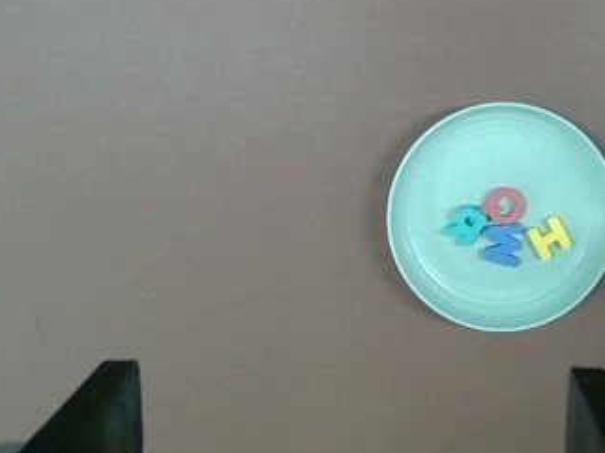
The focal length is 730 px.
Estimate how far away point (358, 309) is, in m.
0.653
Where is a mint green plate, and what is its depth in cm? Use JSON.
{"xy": [493, 145], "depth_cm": 63.8}
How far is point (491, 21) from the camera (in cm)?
63.4
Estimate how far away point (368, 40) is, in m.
0.636
